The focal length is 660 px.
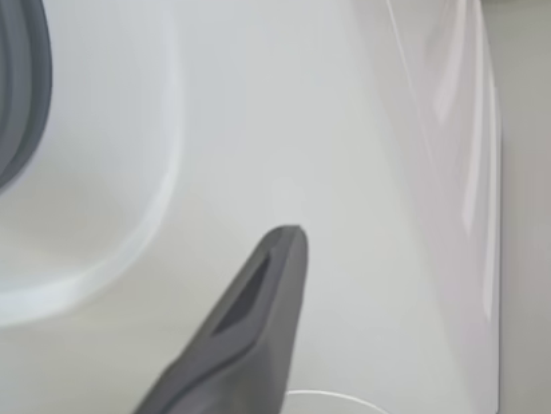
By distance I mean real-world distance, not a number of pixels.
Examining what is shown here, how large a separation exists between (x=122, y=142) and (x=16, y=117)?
0.05 meters

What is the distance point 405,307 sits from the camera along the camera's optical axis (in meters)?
0.34

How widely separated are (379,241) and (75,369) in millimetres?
253

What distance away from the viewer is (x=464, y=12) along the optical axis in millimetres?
490

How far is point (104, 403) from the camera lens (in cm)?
50.4

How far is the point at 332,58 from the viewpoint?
9.68 inches

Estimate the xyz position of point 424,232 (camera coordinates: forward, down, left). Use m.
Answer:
(0.306, 0.013, -0.071)

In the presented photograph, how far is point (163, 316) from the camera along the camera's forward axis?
0.40 metres

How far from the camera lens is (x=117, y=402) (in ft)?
1.63

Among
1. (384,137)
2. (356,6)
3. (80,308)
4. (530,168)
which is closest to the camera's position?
(356,6)

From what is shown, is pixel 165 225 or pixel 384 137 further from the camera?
pixel 165 225

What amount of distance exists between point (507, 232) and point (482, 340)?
0.22m

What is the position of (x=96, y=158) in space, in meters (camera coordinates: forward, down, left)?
(0.351, -0.025, 0.087)

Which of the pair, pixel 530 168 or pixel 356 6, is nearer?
pixel 356 6

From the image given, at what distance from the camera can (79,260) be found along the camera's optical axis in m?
0.41

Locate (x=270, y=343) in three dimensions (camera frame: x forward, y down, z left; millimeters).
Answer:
(89, 18, 0)

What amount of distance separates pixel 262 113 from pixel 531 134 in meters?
0.53

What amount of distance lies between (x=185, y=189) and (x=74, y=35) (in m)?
0.08

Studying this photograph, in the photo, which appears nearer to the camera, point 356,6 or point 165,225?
point 356,6

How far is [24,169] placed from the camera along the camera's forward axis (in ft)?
1.23

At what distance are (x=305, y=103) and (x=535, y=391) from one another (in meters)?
0.35

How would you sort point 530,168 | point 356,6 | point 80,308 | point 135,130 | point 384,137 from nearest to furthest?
1. point 356,6
2. point 384,137
3. point 135,130
4. point 80,308
5. point 530,168

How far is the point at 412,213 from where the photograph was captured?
297 mm
